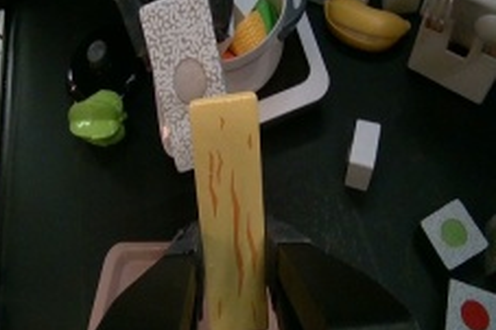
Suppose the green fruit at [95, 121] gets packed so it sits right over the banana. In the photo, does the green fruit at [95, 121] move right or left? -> right
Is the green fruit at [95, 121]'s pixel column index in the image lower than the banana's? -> yes
